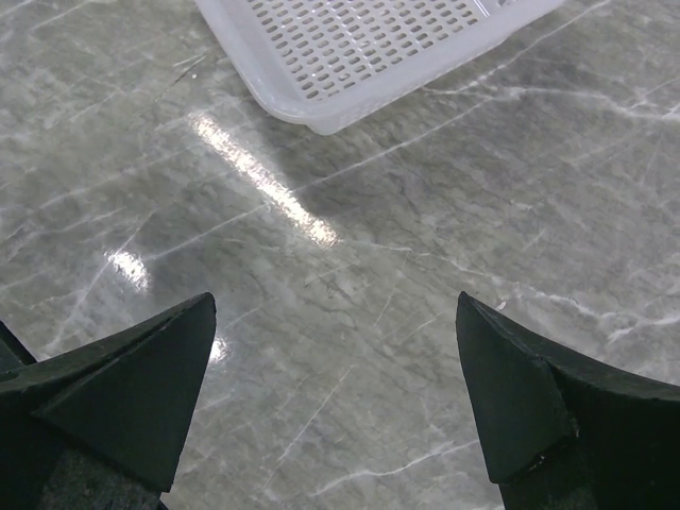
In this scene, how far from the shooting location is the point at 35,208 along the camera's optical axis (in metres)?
0.350

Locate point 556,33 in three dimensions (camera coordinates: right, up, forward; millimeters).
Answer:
(188, 199, 374)

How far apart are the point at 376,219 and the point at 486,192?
0.307 ft

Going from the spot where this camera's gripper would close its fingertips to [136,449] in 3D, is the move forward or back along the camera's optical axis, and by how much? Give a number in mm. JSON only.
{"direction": "back", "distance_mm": 55}

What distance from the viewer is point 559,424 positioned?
7.5 cm

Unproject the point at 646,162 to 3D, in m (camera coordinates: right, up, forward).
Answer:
(0.251, 0.077, 0.347)

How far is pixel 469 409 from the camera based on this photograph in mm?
311

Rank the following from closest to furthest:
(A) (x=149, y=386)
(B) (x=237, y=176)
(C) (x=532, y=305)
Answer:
(A) (x=149, y=386) → (C) (x=532, y=305) → (B) (x=237, y=176)

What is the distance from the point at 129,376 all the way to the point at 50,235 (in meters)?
0.325

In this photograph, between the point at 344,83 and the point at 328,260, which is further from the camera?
the point at 344,83

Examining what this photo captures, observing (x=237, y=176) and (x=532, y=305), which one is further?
(x=237, y=176)

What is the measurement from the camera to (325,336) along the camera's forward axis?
1.062ft

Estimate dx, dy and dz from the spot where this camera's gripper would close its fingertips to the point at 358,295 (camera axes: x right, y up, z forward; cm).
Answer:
(1.3, -1.5, 18.0)

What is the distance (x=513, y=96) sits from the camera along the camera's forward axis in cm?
36.2

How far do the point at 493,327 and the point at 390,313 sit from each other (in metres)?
0.219

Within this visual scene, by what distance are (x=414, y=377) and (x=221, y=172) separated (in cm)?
22.9

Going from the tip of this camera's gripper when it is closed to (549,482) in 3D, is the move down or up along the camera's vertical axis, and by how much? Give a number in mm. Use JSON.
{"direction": "down", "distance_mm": 26}

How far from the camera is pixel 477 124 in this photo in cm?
35.7

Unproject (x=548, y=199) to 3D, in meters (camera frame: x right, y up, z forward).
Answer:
(0.165, 0.045, 0.343)

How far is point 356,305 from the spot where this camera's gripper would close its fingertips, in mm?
181

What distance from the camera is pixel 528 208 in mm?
341

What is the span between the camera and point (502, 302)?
0.326 m

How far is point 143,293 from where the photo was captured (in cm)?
33.3

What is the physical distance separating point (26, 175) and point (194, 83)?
16.5 cm

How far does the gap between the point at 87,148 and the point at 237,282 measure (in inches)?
7.14

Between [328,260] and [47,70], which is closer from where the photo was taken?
[328,260]

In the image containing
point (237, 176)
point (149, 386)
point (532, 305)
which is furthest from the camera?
point (237, 176)
